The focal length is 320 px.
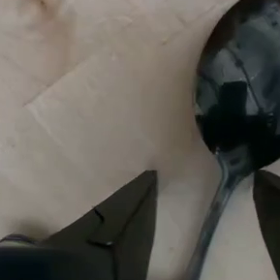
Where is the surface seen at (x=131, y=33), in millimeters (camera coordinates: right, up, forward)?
(-2, 32, 95)

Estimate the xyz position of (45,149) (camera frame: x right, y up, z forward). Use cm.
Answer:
(-3.1, -0.3, 10.7)

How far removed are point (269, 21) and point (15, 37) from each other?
0.07 meters

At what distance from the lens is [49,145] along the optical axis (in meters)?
0.11

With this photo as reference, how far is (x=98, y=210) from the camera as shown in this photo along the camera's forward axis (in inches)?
2.95

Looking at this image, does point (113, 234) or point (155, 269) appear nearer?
point (113, 234)

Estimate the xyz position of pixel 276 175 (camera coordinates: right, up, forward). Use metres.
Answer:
(0.044, -0.012, 0.097)

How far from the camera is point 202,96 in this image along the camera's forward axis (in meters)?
0.09

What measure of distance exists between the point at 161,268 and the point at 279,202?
55mm

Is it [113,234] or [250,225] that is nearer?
[113,234]

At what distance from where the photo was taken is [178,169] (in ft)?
0.35

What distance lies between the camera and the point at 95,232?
2.55 inches

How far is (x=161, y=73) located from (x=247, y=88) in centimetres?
2.7

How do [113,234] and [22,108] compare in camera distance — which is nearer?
[113,234]

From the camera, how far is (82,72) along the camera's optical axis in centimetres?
9.9

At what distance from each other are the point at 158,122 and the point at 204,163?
0.069 ft

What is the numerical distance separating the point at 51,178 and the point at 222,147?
58 millimetres

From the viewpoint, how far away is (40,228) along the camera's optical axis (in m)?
0.12

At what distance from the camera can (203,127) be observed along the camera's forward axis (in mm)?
93

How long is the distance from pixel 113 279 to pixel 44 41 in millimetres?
72

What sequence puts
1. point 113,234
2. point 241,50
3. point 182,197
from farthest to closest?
1. point 182,197
2. point 241,50
3. point 113,234

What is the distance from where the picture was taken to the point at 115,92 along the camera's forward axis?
10.0 centimetres

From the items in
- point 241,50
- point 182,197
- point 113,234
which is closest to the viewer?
point 113,234
